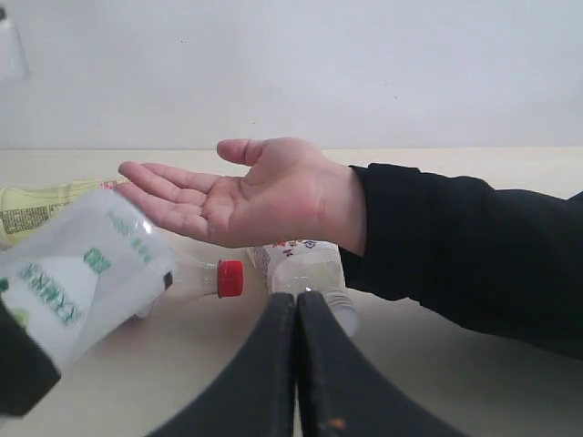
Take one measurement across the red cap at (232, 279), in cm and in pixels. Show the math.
True span ~ 2.1 cm
Opposite edges: (217, 279), (243, 279)
Apparent span = 243 - 217 = 26 px
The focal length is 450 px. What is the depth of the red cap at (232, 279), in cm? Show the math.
Distance from the camera = focal length * true span / apparent span = 450 * 2.1 / 26 = 36.3 cm
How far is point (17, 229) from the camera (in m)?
0.46
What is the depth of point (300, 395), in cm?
10.2
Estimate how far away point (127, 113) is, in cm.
67.6
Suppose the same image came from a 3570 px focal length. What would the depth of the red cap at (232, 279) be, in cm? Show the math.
Distance from the camera = focal length * true span / apparent span = 3570 * 2.1 / 26 = 288.3 cm
